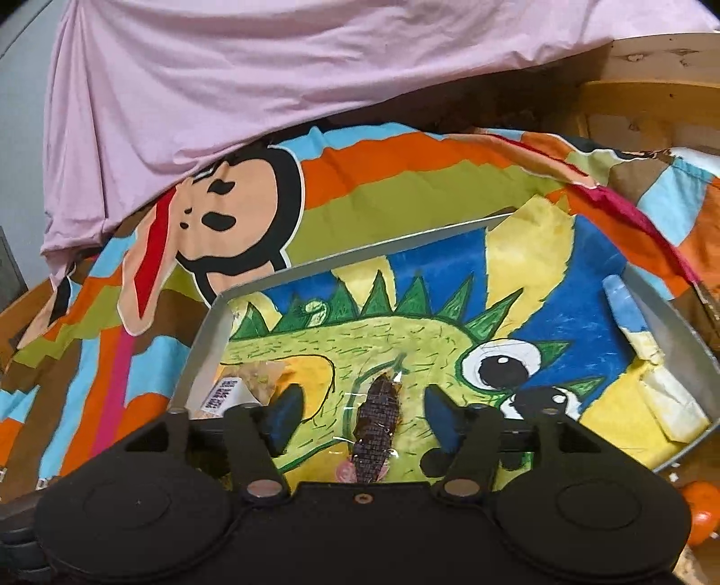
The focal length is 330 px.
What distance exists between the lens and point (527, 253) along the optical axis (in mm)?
271

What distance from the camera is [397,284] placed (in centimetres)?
30.6

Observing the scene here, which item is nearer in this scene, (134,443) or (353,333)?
(134,443)

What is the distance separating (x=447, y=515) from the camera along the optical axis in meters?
0.049

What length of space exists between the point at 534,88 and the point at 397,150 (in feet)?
1.219

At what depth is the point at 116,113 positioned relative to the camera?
512mm

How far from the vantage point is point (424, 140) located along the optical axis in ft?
1.269

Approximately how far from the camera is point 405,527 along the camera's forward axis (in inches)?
1.85

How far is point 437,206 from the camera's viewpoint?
33.1cm

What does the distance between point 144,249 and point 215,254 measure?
14.5cm

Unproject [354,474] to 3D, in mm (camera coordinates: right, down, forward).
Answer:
(-6, 94, 176)

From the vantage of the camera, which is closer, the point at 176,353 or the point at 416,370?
the point at 416,370

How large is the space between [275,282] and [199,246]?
0.436 ft

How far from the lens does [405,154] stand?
1.222 feet

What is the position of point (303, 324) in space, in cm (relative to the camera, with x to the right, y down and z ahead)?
(-5.6, 1.2, 30.4)

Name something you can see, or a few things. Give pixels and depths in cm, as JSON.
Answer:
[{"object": "dark snack bar", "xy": [377, 428], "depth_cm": 19.5}]

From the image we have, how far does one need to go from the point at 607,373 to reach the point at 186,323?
36.3 cm

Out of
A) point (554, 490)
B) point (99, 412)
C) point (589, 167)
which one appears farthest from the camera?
point (589, 167)
